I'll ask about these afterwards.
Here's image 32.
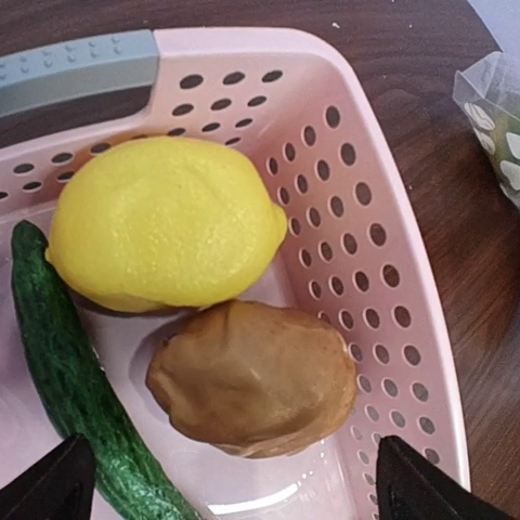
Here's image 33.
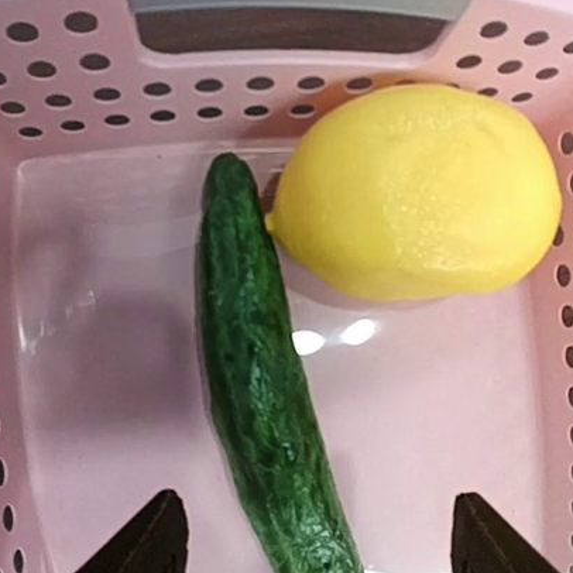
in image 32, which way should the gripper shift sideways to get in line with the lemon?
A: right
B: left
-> B
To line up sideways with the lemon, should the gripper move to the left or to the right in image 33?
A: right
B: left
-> A
